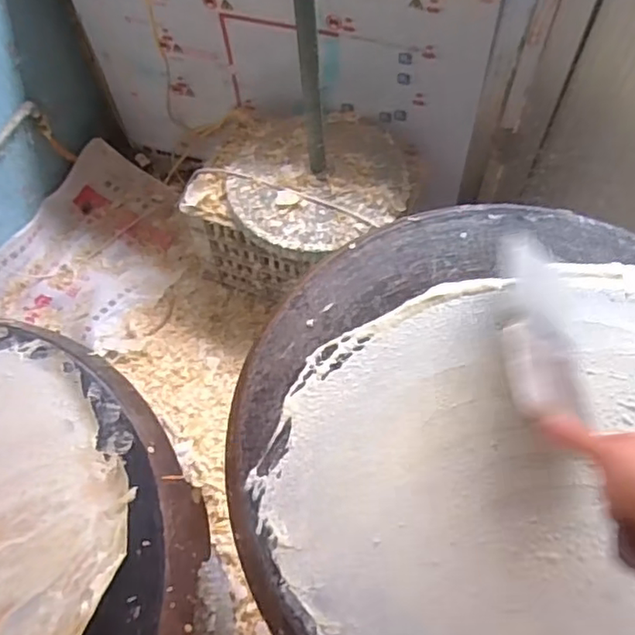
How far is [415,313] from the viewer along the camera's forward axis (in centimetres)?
72.6

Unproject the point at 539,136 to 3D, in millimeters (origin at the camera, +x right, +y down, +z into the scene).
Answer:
(497, -405, 1364)

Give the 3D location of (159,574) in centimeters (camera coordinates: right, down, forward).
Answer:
(-15.3, 25.1, 59.3)

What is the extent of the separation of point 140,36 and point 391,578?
4.859 ft

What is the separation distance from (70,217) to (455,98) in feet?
3.779

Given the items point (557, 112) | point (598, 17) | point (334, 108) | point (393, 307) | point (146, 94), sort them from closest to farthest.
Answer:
point (393, 307)
point (598, 17)
point (557, 112)
point (334, 108)
point (146, 94)

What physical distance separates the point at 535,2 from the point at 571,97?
0.652ft

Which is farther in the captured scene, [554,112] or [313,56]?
[554,112]

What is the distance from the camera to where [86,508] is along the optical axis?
61.7 centimetres

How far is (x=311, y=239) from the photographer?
1321mm

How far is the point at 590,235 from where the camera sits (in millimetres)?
798

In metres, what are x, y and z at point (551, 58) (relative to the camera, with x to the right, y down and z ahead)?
(0.468, -0.518, 1.218)

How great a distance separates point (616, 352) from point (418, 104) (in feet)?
3.116

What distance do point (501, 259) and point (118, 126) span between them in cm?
149.8

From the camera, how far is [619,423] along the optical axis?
64.6 centimetres

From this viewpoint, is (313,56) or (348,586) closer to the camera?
(348,586)

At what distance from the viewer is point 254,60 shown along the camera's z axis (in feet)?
4.983

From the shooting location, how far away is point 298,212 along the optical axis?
1343 mm

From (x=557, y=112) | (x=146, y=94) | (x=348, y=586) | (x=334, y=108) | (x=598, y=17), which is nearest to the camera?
(x=348, y=586)

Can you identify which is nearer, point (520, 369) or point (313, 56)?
point (520, 369)

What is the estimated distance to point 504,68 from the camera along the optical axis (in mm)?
1303

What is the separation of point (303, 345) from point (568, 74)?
0.885 m

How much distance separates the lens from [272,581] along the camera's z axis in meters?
0.581
